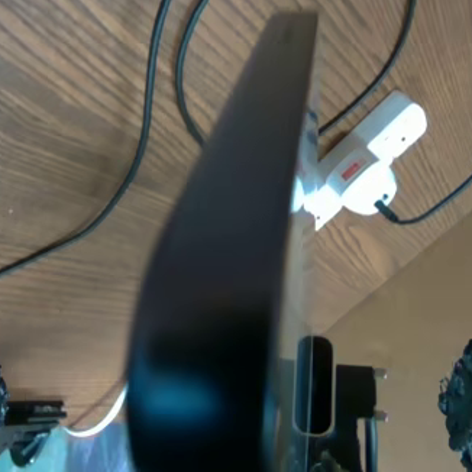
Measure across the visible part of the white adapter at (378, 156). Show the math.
True size ≈ 13.9 cm
Endpoints: (316, 219), (423, 112)
Apparent size = √((423 - 316)² + (219 - 112)²) = 151 px
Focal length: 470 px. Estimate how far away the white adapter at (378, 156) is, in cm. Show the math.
Depth = focal length · true size / apparent size = 470 · 13.9 / 151 = 43.3 cm
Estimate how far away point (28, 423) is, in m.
0.49
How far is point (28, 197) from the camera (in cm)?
31.2
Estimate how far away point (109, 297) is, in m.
0.44
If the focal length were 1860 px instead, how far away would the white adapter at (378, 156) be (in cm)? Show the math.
Depth = focal length · true size / apparent size = 1860 · 13.9 / 151 = 171.2 cm
